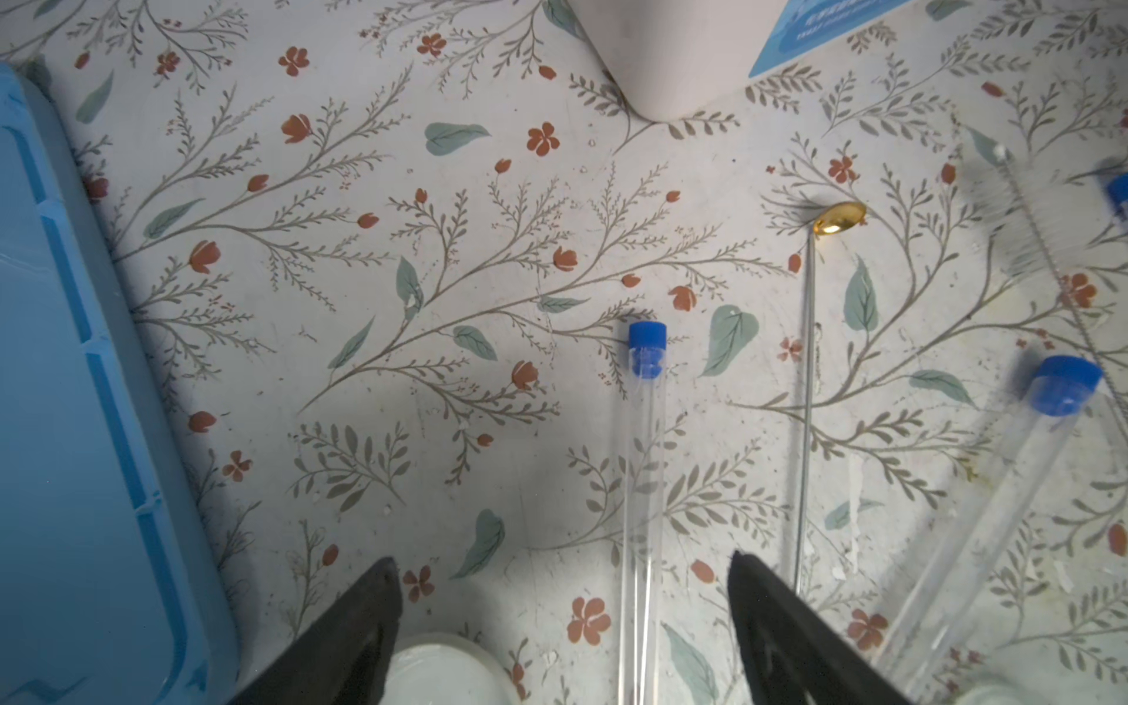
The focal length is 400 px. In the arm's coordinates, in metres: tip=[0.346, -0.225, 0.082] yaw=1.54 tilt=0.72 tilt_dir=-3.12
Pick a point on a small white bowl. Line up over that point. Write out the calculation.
Small white bowl: pixel (439, 671)
Spot straight below the gripper: (568, 532)
Offset right in the image ≈ -0.047 m
Offset up in the image ≈ -0.043 m
Image right, in the arm's axes = (cos(yaw), sin(yaw)) = (cos(1.54), sin(1.54)) = (0.031, 1.000)
Image up, in the arm's axes = (-sin(yaw), cos(yaw)) = (-1.000, 0.031)
Move = offset right × image right + offset up × image up = -0.047 × (0.031, 1.000) + (-0.043) × (-1.000, 0.031) = (0.042, -0.048) m
Target = tip + move = (0.346, -0.225) + (0.042, -0.048) = (0.388, -0.273) m
Distance to move = √(0.042² + (-0.048)²) = 0.064 m
Lined up before moving (within 0.02 m)? 0.064 ≥ 0.02, so no
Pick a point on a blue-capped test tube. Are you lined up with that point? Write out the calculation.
Blue-capped test tube: pixel (641, 465)
Spot straight below the gripper: (568, 532)
Offset right in the image ≈ 0.030 m
Offset up in the image ≈ 0.024 m
Image right, in the arm's axes = (cos(yaw), sin(yaw)) = (cos(1.54), sin(1.54)) = (0.031, 1.000)
Image up, in the arm's axes = (-sin(yaw), cos(yaw)) = (-1.000, 0.031)
Move = offset right × image right + offset up × image up = 0.030 × (0.031, 1.000) + 0.024 × (-1.000, 0.031) = (-0.023, 0.031) m
Target = tip + move = (0.346, -0.225) + (-0.023, 0.031) = (0.323, -0.194) m
Distance to move = √((-0.023)² + 0.031²) = 0.039 m
Lined up (within 0.02 m)? 0.039 ≥ 0.02, so no
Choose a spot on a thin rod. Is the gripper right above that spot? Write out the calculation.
Thin rod: pixel (809, 392)
Spot straight below the gripper: (568, 532)
Offset right in the image ≈ 0.099 m
Offset up in the image ≈ 0.051 m
Image right, in the arm's axes = (cos(yaw), sin(yaw)) = (cos(1.54), sin(1.54)) = (0.031, 1.000)
Image up, in the arm's axes = (-sin(yaw), cos(yaw)) = (-1.000, 0.031)
Move = offset right × image right + offset up × image up = 0.099 × (0.031, 1.000) + 0.051 × (-1.000, 0.031) = (-0.048, 0.101) m
Target = tip + move = (0.346, -0.225) + (-0.048, 0.101) = (0.298, -0.124) m
Distance to move = √((-0.048)² + 0.101²) = 0.112 m
Lined up (within 0.02 m)? 0.112 ≥ 0.02, so no
